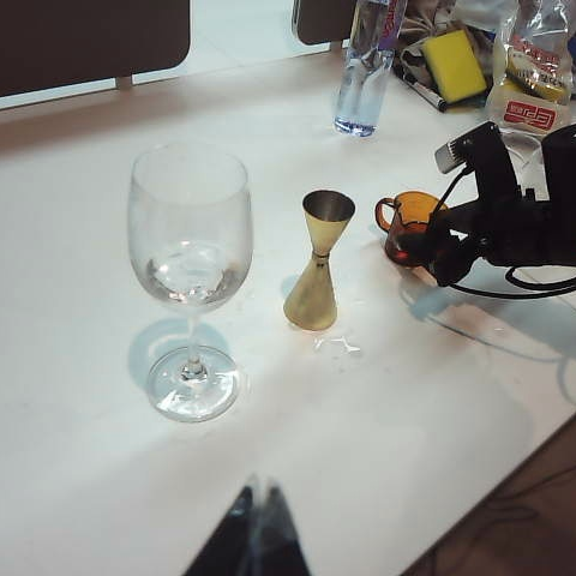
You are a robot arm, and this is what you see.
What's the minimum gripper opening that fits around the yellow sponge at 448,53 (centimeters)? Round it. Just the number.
7

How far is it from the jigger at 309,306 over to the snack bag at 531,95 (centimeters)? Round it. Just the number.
53

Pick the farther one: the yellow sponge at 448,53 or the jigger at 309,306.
yellow sponge

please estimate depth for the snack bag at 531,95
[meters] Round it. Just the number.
0.79

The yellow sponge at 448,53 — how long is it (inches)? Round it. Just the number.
4

